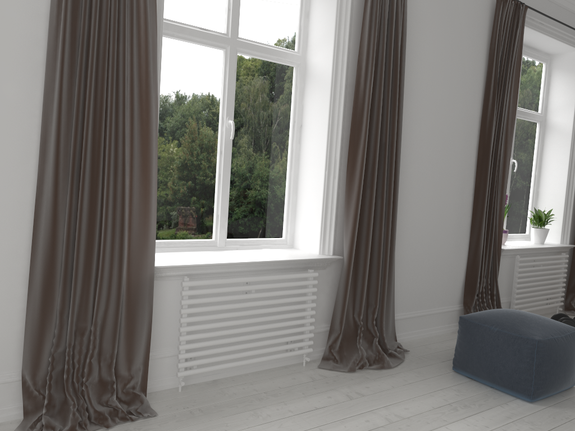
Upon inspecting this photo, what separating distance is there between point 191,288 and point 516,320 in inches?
75.3

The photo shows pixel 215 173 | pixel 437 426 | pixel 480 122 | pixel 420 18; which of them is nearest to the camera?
pixel 437 426

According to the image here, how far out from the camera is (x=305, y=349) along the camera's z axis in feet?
10.0

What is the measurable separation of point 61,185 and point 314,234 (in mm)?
1621

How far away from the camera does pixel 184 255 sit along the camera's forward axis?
2835 millimetres

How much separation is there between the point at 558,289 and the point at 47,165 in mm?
4639

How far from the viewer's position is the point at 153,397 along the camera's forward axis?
253 centimetres

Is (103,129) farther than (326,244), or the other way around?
(326,244)

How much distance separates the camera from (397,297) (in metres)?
3.66

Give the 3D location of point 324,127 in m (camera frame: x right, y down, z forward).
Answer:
(0.24, -0.56, 3.19)

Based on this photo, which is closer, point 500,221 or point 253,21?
point 253,21

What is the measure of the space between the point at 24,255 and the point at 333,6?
228 cm

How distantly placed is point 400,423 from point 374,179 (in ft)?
4.75

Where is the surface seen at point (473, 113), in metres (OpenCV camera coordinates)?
(1.48, -0.81, 3.96)

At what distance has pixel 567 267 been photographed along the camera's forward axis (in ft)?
16.8

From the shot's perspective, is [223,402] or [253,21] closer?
[223,402]

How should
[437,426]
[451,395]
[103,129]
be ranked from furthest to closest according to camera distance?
1. [451,395]
2. [437,426]
3. [103,129]

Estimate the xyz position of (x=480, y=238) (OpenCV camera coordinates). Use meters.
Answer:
(1.57, 0.19, 4.04)

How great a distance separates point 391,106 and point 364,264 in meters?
1.04

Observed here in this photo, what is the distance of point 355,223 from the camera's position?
3117mm

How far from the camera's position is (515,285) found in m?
4.40

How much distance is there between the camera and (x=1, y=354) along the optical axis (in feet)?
7.17

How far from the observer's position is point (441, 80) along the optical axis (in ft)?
12.1
